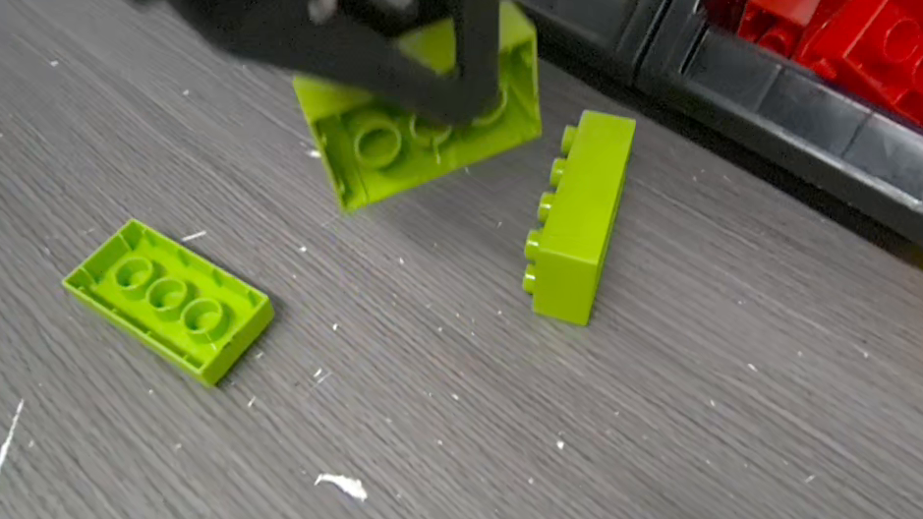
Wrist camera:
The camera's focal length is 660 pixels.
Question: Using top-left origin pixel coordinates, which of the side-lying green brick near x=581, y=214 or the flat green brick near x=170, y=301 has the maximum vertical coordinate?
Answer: the flat green brick

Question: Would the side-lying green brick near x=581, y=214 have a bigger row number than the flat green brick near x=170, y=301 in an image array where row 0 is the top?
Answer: no

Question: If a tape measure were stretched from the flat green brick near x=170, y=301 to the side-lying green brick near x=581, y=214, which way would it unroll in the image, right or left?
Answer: right

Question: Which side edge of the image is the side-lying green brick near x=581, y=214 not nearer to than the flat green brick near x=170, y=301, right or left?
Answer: left

